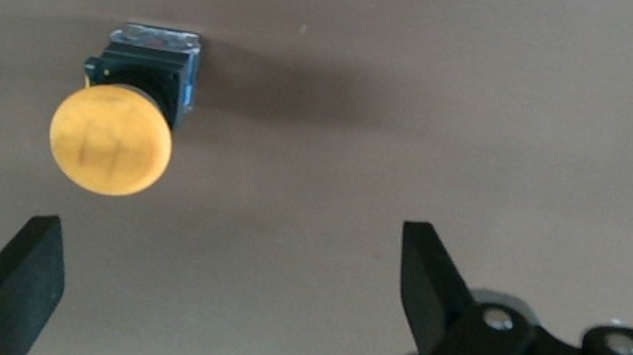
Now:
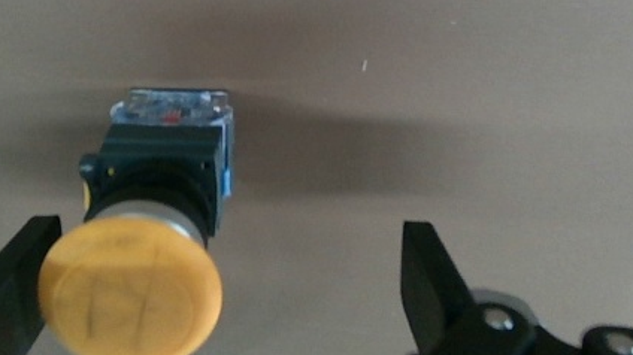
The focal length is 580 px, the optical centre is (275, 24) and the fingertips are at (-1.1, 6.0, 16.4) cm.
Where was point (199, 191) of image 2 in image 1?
[166, 93]
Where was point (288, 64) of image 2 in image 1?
[248, 20]
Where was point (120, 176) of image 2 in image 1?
[112, 74]
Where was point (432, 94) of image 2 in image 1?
[361, 51]
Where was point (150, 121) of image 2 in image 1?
[139, 44]
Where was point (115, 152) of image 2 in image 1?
[111, 59]
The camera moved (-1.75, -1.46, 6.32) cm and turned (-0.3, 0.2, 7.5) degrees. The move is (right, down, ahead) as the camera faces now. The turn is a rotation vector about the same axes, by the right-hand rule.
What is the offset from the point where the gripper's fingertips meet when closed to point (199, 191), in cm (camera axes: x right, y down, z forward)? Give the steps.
Same point in image 1: (166, 93)
Lens distortion: small
Corrected for the turn = (166, 93) rotated by (0.3, -0.2, -7.5) degrees = (174, 104)
Shift in y = 104 − 191 = -87 px
Pixels from centre = 104 − 24 = 80 px
Depth = (focal length × move down − pixels from centre × move ahead) ÷ shift = (580 × (-1.46) − 80 × 6.32) ÷ (-87) = (-846.8 − 505.6) ÷ (-87) = -1352.4 ÷ (-87) = 15.5 cm
Right of the camera = (x − centre x) × depth ÷ focal length = (199 − 275) × 15.5 ÷ 580 = -2.0 cm
Down from the camera = (y − centre y) × depth ÷ focal length = (191 − 24) × 15.5 ÷ 580 = 4.5 cm
From the fingertips = (right, down, depth) − fingertips = (-2.0, 4.5, 15.5) − (-1.1, 6.0, 16.4) = (-0.9, -1.5, -0.9) cm
Between the fingers? maybe
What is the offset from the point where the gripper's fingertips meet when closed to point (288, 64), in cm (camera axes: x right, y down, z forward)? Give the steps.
Same point in image 1: (248, 20)
Lens distortion: small
Corrected for the turn = (248, 20) rotated by (0.3, -0.2, -7.5) degrees = (245, 21)
Shift in x = 245 − 288 = -43 px
Pixels from centre = 245 − 275 = -30 px
Depth = (focal length × move right − pixels from centre × move ahead) ÷ shift = (580 × (-1.75) − (-30) × 6.32) ÷ (-43) = (-1015 − (-189.6)) ÷ (-43) = -825.4 ÷ (-43) = 19.2 cm
Right of the camera = (x − centre x) × depth ÷ focal length = (288 − 275) × 19.2 ÷ 580 = 0.4 cm
Down from the camera = (y − centre y) × depth ÷ focal length = (64 − 24) × 19.2 ÷ 580 = 1.3 cm
From the fingertips = (right, down, depth) − fingertips = (0.4, 1.3, 19.2) − (-1.1, 6.0, 16.4) = (1.5, -4.7, 2.8) cm
Between the fingers? no
